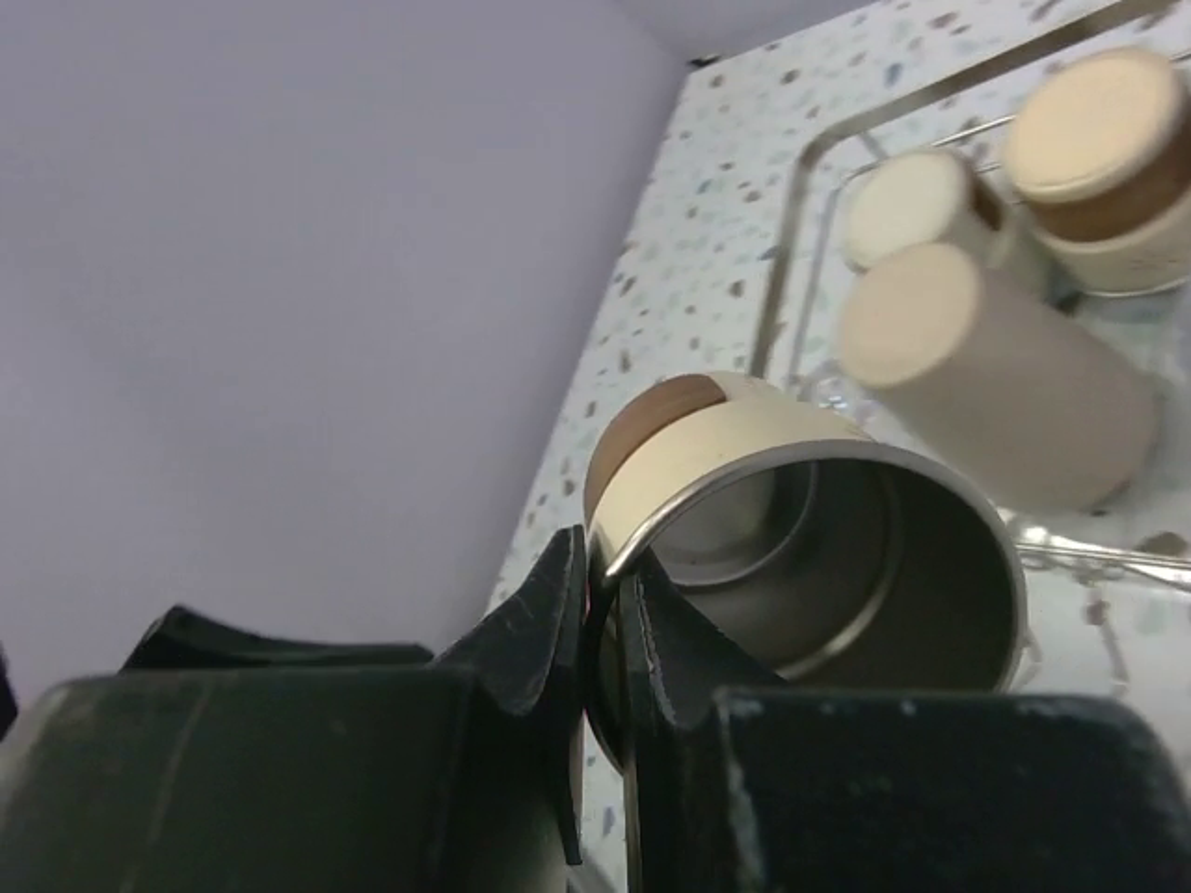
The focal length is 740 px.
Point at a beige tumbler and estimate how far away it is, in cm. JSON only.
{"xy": [1024, 400], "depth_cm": 27.3}
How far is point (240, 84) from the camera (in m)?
0.611
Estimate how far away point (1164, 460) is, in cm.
32.8
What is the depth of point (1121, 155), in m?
0.274
